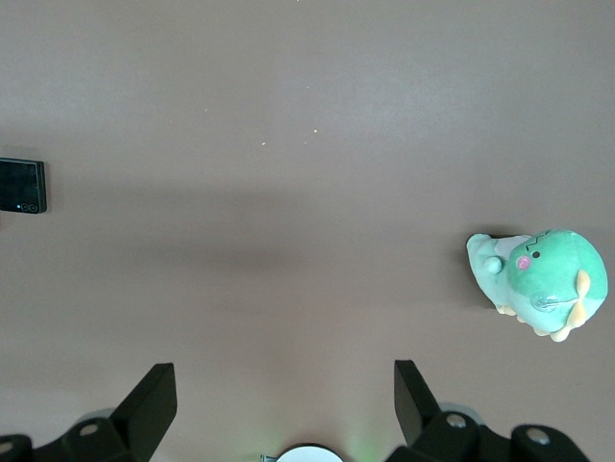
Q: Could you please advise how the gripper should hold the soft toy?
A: Gently, around its plump body.
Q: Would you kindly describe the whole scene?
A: A plain greyish surface holds a green plush toy on the right and a black, glossy, phone-like device cut off by the left edge. Two black gripper fingers reach in from the bottom, with a round white object partly visible between them.
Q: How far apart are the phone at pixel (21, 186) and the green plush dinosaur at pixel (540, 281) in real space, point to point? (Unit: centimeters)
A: 74.5
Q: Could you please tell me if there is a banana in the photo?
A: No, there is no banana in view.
